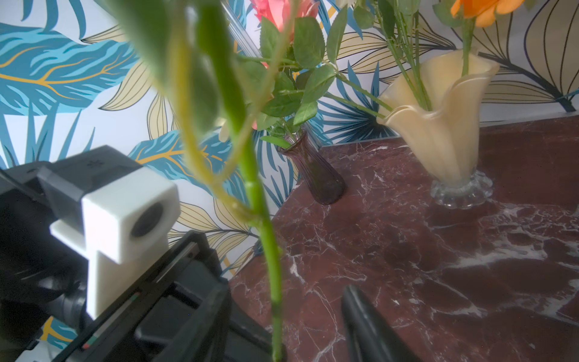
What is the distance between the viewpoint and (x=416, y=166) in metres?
0.498

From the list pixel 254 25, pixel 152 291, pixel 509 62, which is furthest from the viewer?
pixel 254 25

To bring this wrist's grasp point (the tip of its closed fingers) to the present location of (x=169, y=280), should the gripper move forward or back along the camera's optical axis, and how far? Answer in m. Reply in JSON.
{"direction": "forward", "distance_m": 0.037}

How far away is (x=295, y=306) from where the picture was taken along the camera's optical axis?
0.459 metres

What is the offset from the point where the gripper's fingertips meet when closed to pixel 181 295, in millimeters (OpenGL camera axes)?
(-67, -20, -36)

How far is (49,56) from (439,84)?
2.678 ft

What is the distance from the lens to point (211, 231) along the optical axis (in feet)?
2.288

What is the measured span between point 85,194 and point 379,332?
0.390ft

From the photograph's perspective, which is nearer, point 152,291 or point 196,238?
point 152,291

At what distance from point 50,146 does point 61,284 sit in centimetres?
53.1

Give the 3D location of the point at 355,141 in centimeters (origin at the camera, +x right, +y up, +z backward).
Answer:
(26.9, 12.9, -77.3)

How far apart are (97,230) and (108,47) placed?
2.202 feet

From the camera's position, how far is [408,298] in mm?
336

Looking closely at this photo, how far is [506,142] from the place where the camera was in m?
0.400

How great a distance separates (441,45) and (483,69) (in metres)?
0.250

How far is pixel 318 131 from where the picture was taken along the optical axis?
866 mm

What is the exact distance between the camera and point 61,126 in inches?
19.13

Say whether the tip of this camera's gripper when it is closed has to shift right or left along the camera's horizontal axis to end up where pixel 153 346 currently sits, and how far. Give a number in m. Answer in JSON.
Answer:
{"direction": "left", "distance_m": 0.071}

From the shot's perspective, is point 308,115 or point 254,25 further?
point 254,25

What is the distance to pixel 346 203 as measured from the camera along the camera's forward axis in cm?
56.7

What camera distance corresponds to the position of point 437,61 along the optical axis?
1.043ft

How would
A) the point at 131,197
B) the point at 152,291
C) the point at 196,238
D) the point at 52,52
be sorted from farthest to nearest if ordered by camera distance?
the point at 52,52 > the point at 196,238 > the point at 152,291 > the point at 131,197

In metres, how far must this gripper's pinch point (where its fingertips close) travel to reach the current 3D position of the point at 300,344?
0.393

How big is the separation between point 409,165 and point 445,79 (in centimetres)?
23.4

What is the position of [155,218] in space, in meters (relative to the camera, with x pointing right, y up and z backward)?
(-0.068, -0.020, -0.107)

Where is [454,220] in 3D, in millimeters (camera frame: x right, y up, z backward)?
(309, -71, -368)

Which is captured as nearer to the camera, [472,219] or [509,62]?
[472,219]
